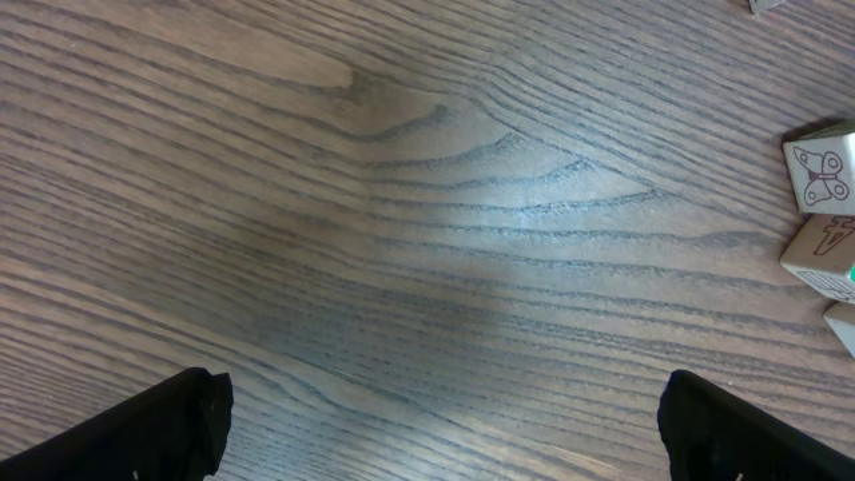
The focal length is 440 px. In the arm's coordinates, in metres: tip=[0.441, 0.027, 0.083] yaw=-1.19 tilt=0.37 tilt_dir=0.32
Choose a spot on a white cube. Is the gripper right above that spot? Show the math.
White cube: pixel (820, 154)
Where the gripper would land: (421, 303)
Gap right in the picture ≈ 0.150 m
Gap up in the picture ≈ 0.062 m
Picture right, in the arm's axes = (cos(yaw), sin(yaw)) = (cos(-1.19), sin(-1.19)) = (0.372, -0.928)
Picture up, in the arm's axes = (-sin(yaw), cos(yaw)) = (0.928, 0.372)
Move = gap right × picture right + gap up × picture up = 0.150 × (0.372, -0.928) + 0.062 × (0.928, 0.372) = (0.113, -0.116) m
Goal = tip + move = (0.441, 0.027) + (0.113, -0.116) = (0.554, -0.089) m
Length of the move = √(0.113² + (-0.116)²) = 0.162 m
Lined up (within 0.02 m)? 0.162 ≥ 0.02, so no
